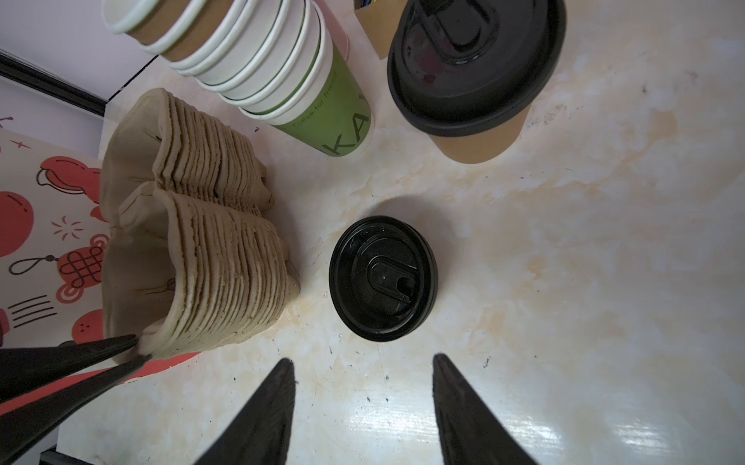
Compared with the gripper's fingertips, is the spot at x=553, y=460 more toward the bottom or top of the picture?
bottom
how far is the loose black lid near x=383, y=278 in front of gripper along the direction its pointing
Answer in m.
0.117
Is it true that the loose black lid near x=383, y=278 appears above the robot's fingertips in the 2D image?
yes
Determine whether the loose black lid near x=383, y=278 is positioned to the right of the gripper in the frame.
yes
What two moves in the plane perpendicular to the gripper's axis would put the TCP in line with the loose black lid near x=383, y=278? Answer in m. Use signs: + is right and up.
(0.015, -0.050)
